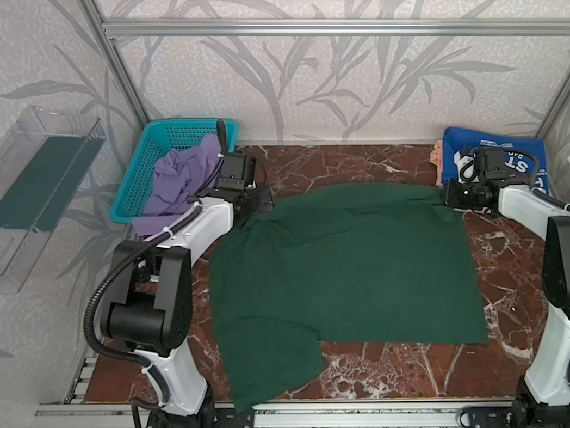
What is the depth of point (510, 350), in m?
0.85
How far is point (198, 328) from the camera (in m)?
0.88
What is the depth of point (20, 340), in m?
0.74
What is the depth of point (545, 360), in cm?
62.0
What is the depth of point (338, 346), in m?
0.86
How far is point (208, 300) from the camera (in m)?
0.92
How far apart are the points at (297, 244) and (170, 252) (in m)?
0.52
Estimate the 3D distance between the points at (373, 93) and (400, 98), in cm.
8.1
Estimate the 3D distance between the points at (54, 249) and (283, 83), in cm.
67.5
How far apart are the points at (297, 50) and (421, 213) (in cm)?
53.8
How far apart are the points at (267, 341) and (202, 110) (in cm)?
69.2
